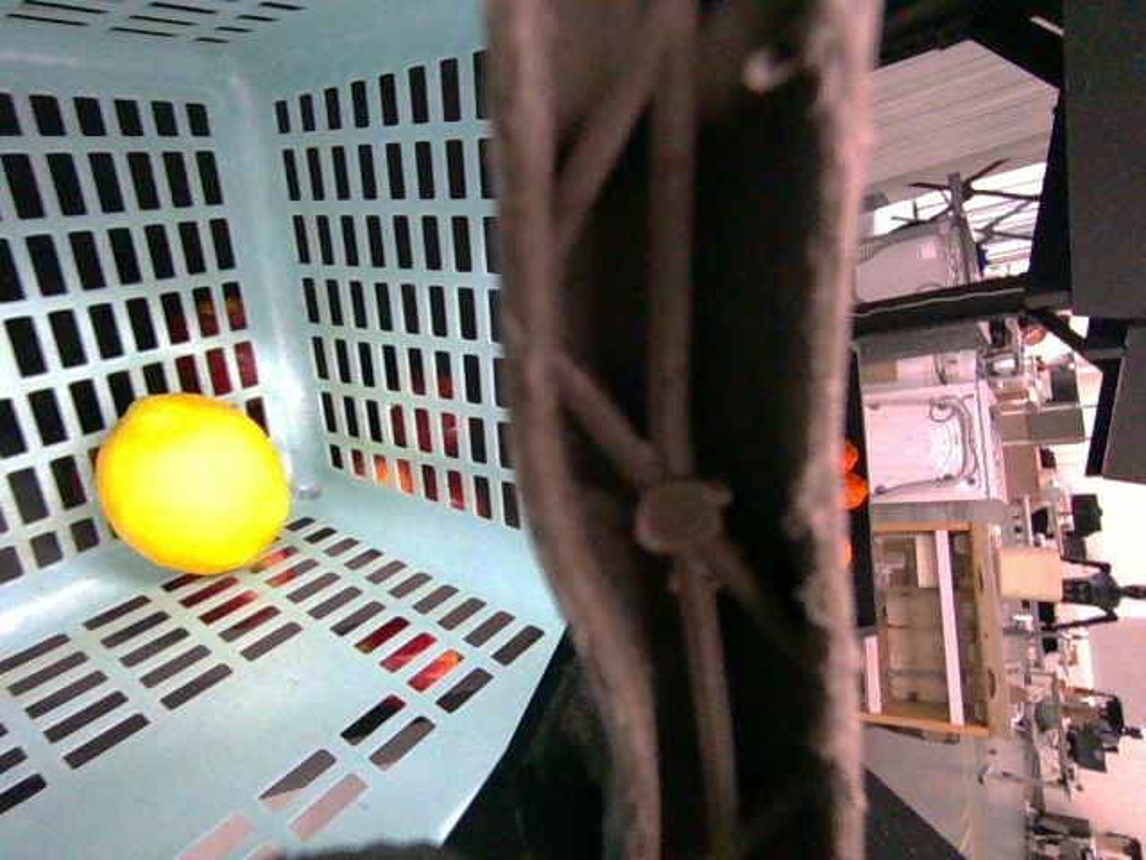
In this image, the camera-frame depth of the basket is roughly 30.7 cm.
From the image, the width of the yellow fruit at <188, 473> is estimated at 7.3 cm.
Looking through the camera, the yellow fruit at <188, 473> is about 27.3 cm away.
